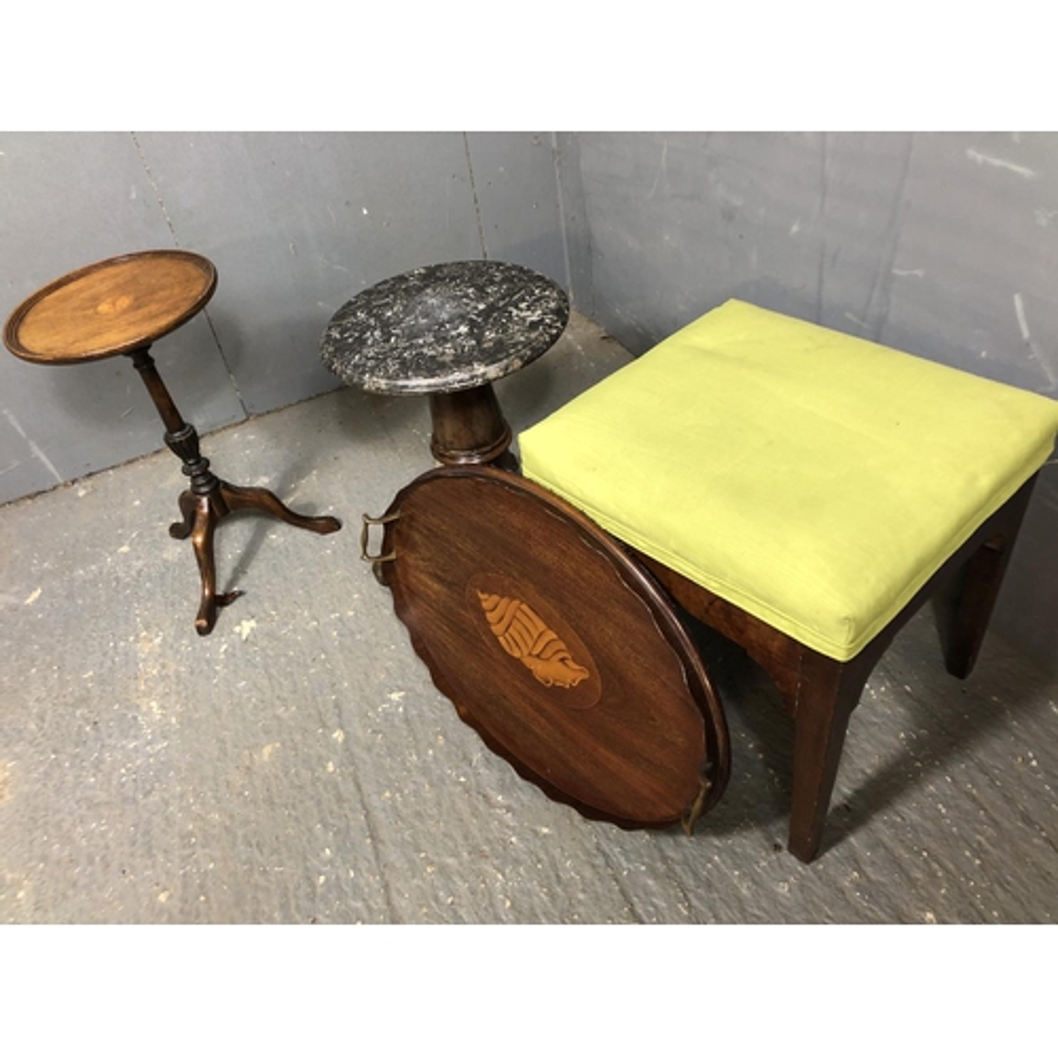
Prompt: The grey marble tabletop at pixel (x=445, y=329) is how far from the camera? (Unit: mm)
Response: That's 1620 mm.

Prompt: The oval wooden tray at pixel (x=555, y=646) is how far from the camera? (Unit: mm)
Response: That's 1340 mm.

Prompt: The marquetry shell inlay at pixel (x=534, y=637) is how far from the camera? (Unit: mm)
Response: That's 1363 mm.

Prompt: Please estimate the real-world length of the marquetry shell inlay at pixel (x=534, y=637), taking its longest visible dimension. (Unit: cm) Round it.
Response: Estimated 21 cm.

